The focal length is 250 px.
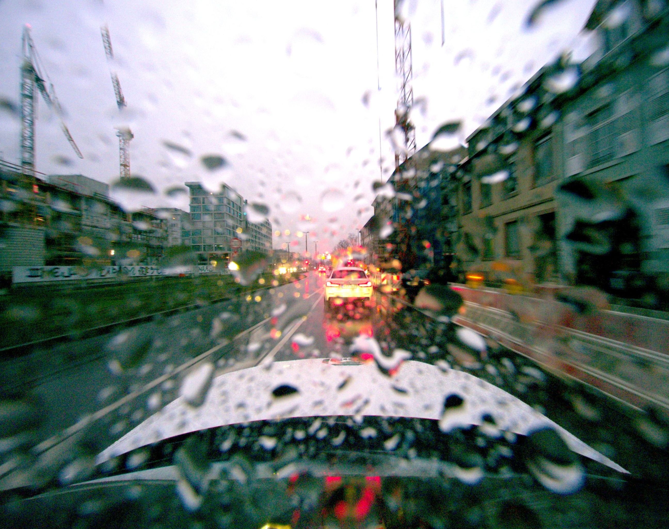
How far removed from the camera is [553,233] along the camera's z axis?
12721 millimetres

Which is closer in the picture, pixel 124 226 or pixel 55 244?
pixel 55 244

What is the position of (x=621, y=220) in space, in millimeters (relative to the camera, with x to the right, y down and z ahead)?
(10245, -1537, 9093)

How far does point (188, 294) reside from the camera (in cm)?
1402

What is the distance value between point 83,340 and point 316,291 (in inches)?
224

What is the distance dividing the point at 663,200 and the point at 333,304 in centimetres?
1087

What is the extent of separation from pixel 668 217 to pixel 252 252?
15.8 metres

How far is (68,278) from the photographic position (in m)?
36.8

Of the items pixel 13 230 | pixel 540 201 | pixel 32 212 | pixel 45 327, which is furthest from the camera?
pixel 32 212

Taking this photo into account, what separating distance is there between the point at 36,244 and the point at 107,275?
1072 centimetres

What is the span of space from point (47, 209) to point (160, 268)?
1946cm

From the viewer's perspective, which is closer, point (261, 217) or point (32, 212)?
point (261, 217)

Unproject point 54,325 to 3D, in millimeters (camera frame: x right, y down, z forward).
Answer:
(-7616, 1645, 6704)

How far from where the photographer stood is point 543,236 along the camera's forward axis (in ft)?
41.8

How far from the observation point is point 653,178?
8.08m

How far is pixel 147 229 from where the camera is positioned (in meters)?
62.7

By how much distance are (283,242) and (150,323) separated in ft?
24.7

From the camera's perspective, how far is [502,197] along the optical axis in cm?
1513

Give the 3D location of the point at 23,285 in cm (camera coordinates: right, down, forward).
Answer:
(-3936, 273, 3118)

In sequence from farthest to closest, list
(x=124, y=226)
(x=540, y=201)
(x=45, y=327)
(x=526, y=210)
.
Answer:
(x=124, y=226), (x=526, y=210), (x=540, y=201), (x=45, y=327)

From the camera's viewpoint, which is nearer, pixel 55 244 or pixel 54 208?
pixel 54 208

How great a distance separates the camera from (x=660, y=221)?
312 inches

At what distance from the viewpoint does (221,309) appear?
12.6m
